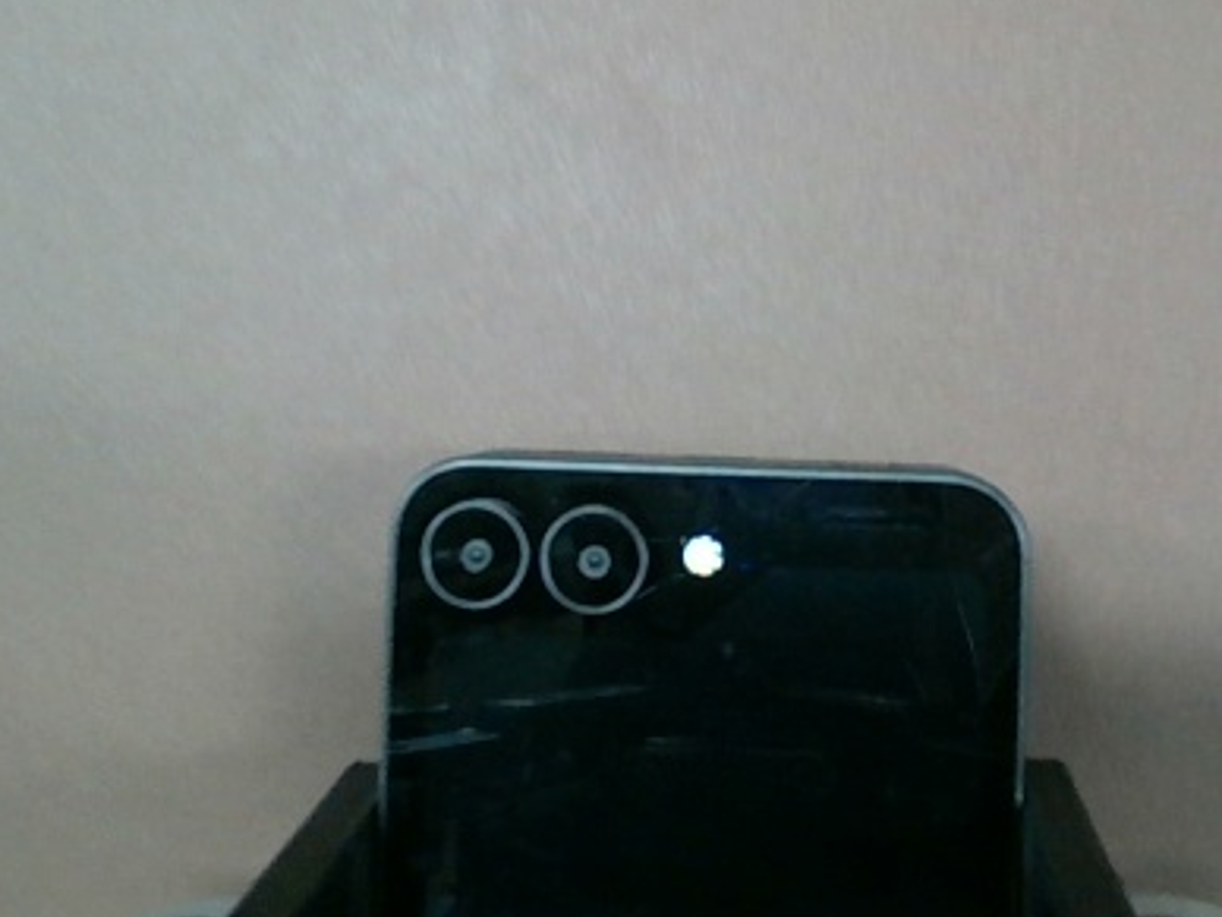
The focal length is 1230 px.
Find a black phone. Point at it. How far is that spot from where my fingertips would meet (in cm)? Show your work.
Where the fingertips would meet: at (704, 809), depth ≈ 16.4 cm
Black phone: at (703, 767), depth ≈ 13.8 cm
Ahead = object depth - fingertip depth = 13.8 - 16.4 = -2.6 cm
Right of the fingertips ≈ 0.2 cm
Down from the fingertips ≈ -1.5 cm
Distance = √(ahead² + right² + down²) = √((-2.6)² + 0.2² + (-1.5)²) = 3.0 cm
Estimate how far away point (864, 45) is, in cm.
16.7
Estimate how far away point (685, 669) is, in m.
0.139
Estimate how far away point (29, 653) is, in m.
0.161
